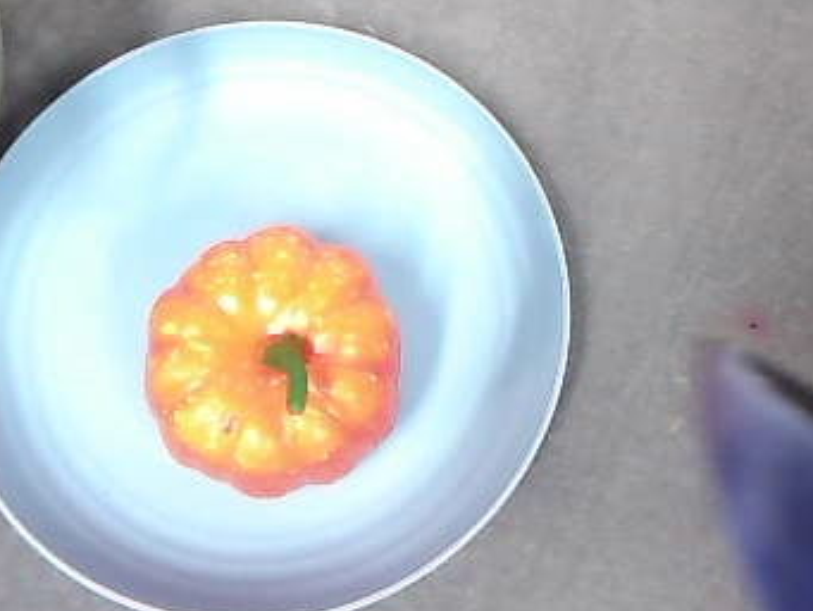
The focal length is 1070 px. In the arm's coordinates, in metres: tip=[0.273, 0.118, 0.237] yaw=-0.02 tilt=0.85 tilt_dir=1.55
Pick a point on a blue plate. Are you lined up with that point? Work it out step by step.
Blue plate: pixel (220, 132)
Going straight down, the gripper lands at: (334, 573)
Error right in the image ≈ -0.044 m
Error up in the image ≈ 0.150 m
Image right, in the arm's axes = (cos(yaw), sin(yaw)) = (cos(-0.02), sin(-0.02)) = (1.000, -0.020)
Image up, in the arm's axes = (-sin(yaw), cos(yaw)) = (0.020, 1.000)
Move = error right × image right + error up × image up = -0.044 × (1.000, -0.020) + 0.150 × (0.020, 1.000) = (-0.041, 0.151) m
Target = tip + move = (0.273, 0.118) + (-0.041, 0.151) = (0.232, 0.269) m
Distance to move = √((-0.041)² + 0.151²) = 0.156 m
Lined up (within 0.02 m)? 0.156 ≥ 0.02, so no
